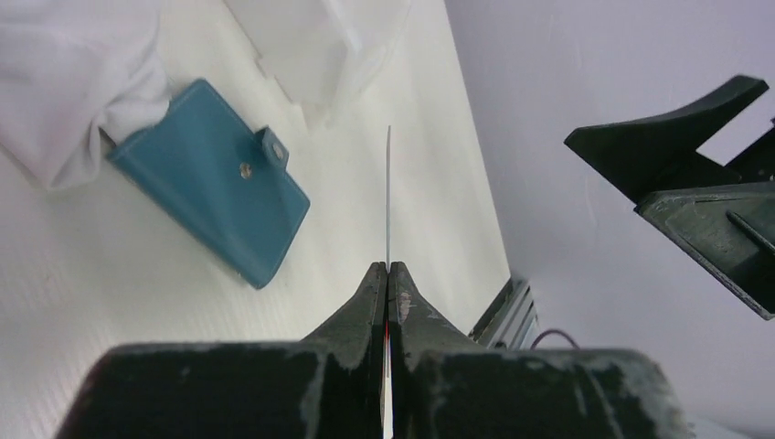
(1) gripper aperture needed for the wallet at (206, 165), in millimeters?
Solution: 98 mm
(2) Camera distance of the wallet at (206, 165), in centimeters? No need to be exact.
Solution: 21 cm
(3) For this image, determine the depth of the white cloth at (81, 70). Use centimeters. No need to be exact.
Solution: 17 cm
